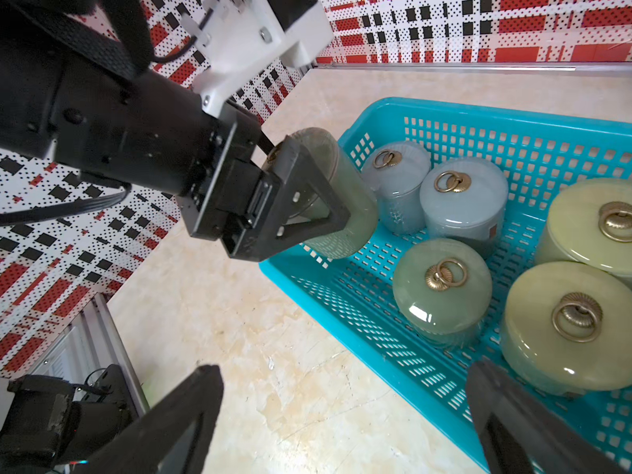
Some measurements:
What is the depth value of pixel (132, 448) in centimetres?
=> 6.6 centimetres.
Q: distance between pixel (460, 182) and pixel (132, 448) in centimetres?
=> 27.8 centimetres.
distance camera pixel (148, 78)
(in centimetres)
=> 13.6 centimetres.
i need the depth for pixel (538, 190)
(in centimetres)
=> 26.8 centimetres.
Pixel (175, 115) or pixel (346, 221): which one is farther away from the camera?
=> Pixel (346, 221).
Of pixel (460, 182) and pixel (40, 68), which lies nearer to the camera?
=> Pixel (40, 68).
Estimate, in the real 3D scene, the distance from pixel (346, 221) to pixel (175, 115). (in centimetres)
=> 12.5 centimetres.
